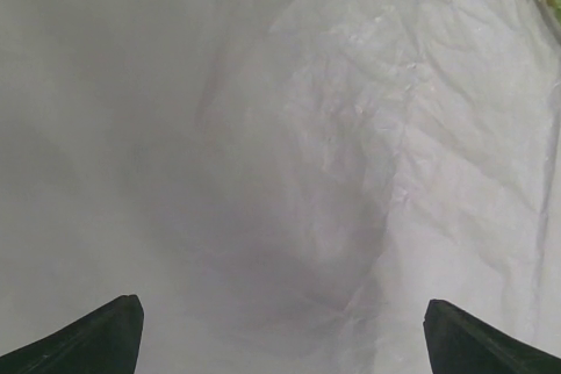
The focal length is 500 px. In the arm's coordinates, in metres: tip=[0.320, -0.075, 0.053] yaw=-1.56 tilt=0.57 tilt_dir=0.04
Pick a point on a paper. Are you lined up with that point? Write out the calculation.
Paper: pixel (299, 145)
Going straight down, the gripper lands at: (289, 255)
Error right in the picture: about 0.003 m
Error up in the picture: about 0.043 m
Picture right, in the arm's axes = (cos(yaw), sin(yaw)) = (cos(-1.56), sin(-1.56)) = (0.011, -1.000)
Picture up, in the arm's axes = (-sin(yaw), cos(yaw)) = (1.000, 0.011)
Move = error right * picture right + error up * picture up = 0.003 * (0.011, -1.000) + 0.043 * (1.000, 0.011) = (0.043, -0.003) m
Goal = tip + move = (0.320, -0.075) + (0.043, -0.003) = (0.363, -0.078) m
Distance to move = sqrt(0.043^2 + (-0.003)^2) = 0.043 m
Lined up (within 0.02 m)? 0.043 >= 0.02, so no
